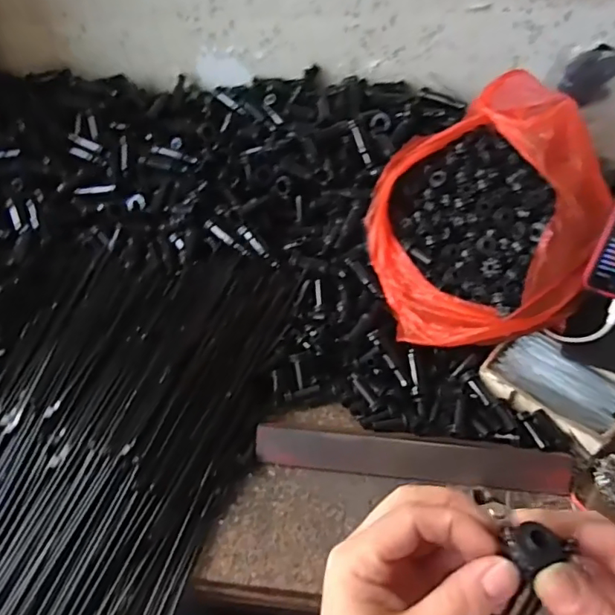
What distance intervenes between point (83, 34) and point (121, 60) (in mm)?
61

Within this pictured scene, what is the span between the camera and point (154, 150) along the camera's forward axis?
0.723 m

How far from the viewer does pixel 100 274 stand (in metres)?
0.619

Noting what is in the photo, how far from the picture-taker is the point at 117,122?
764mm

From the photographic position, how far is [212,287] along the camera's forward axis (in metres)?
0.581

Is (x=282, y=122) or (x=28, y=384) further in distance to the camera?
(x=282, y=122)

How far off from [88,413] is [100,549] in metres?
0.126

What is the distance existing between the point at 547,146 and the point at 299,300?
29.4cm

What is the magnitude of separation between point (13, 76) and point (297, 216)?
1.618 ft

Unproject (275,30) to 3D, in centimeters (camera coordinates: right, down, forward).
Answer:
(-4.6, -38.9, 74.8)

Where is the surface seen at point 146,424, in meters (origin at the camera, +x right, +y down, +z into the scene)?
(-0.150, 0.109, 0.483)

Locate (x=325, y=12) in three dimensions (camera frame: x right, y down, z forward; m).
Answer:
(0.024, -0.401, 0.728)

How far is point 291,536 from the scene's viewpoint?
18.10 inches

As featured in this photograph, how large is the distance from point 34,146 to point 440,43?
1.913 feet

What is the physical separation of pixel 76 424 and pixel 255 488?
0.182 metres

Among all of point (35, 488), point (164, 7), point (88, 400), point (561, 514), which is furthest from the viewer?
point (164, 7)

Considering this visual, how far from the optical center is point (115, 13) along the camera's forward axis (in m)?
0.754

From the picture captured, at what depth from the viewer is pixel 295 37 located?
0.752 metres

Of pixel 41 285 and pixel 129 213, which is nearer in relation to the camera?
pixel 41 285

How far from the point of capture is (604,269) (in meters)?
0.506

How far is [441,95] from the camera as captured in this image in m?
0.751

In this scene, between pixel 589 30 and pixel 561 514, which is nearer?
pixel 561 514

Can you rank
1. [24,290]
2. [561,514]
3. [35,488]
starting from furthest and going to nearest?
[24,290]
[35,488]
[561,514]
